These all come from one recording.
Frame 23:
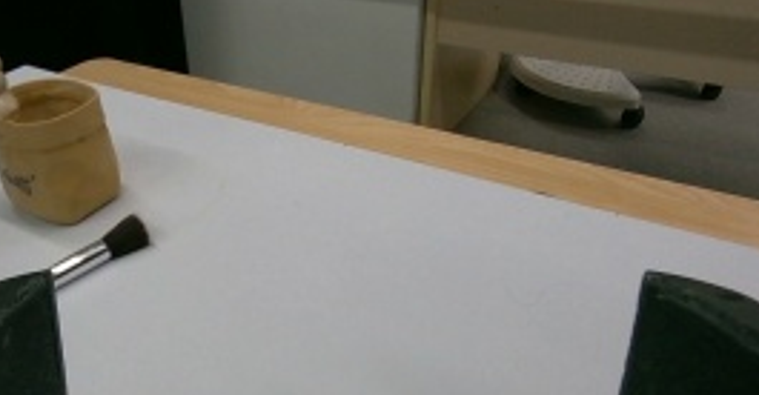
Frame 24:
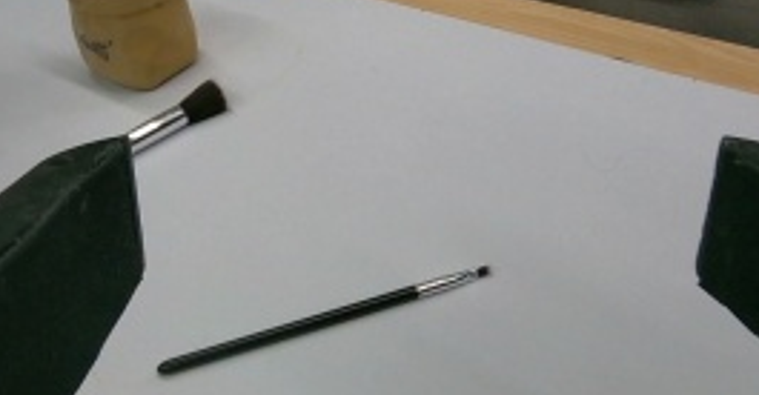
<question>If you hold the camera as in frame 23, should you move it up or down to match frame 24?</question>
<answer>down</answer>
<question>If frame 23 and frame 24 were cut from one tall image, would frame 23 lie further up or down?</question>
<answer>up</answer>
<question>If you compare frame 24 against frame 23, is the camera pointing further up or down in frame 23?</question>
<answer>up</answer>
